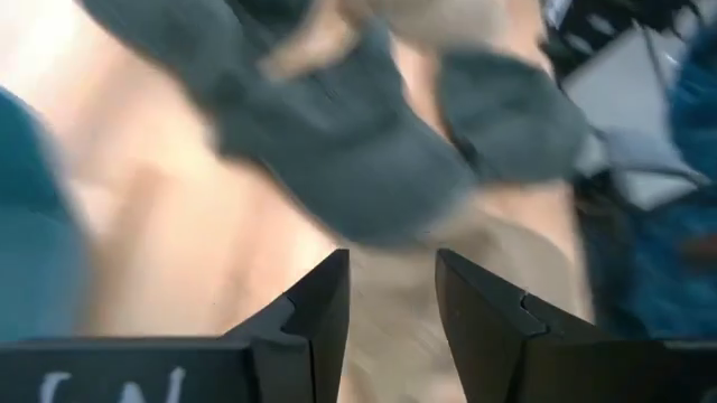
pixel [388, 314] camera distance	29.0 cm
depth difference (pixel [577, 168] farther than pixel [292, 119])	13.1 cm
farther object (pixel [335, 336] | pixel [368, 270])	pixel [368, 270]
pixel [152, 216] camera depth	26.0 cm
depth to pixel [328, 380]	7.5 cm
